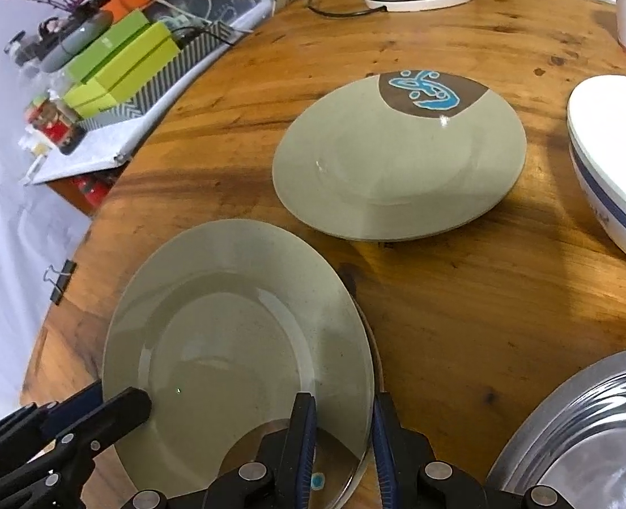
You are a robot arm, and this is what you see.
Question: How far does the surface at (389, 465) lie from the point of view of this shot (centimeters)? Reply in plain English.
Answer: In this image, the depth of the surface at (389, 465) is roughly 7.4 centimeters.

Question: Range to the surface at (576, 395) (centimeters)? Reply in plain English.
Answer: From where the picture was taken, the surface at (576, 395) is about 7.6 centimeters away.

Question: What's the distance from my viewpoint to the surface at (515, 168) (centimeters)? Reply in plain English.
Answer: From the lens, the surface at (515, 168) is about 14.9 centimeters away.

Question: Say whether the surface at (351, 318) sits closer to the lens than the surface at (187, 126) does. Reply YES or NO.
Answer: YES.

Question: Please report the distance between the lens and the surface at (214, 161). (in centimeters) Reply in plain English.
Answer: The surface at (214, 161) is at a depth of 28.4 centimeters.

